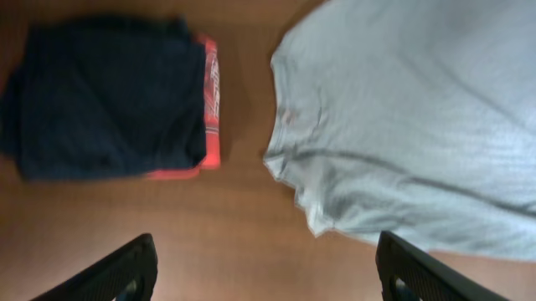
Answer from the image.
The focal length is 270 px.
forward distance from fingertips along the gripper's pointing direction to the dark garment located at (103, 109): 27 cm
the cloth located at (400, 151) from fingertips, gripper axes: 20 cm to the right, 11 cm down, 30 cm forward
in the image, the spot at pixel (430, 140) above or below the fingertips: Above
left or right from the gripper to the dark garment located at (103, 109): Left
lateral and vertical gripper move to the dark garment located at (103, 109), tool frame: 22 cm to the left, 4 cm down
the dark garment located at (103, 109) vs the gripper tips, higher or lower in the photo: Higher
